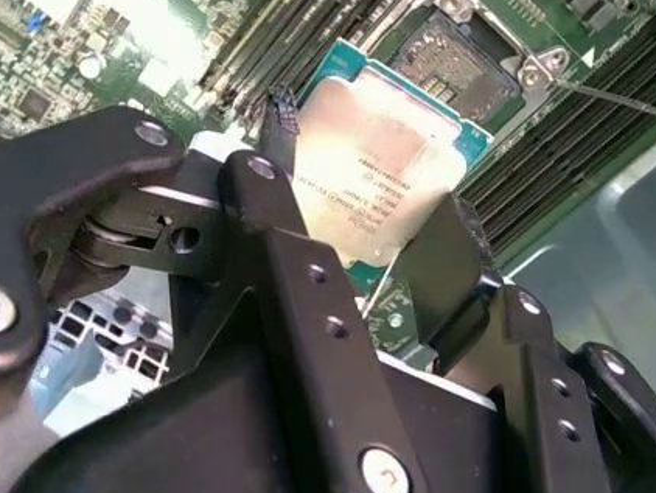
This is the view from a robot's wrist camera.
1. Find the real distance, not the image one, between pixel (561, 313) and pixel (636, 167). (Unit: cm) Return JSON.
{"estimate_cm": 7.7}
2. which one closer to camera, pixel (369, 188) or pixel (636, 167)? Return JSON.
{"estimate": "pixel (369, 188)"}
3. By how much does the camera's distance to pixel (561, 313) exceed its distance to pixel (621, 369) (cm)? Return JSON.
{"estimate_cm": 14.9}
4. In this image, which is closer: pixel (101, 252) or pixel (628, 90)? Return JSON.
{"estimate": "pixel (101, 252)"}
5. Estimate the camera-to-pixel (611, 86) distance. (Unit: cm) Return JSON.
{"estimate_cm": 26.0}
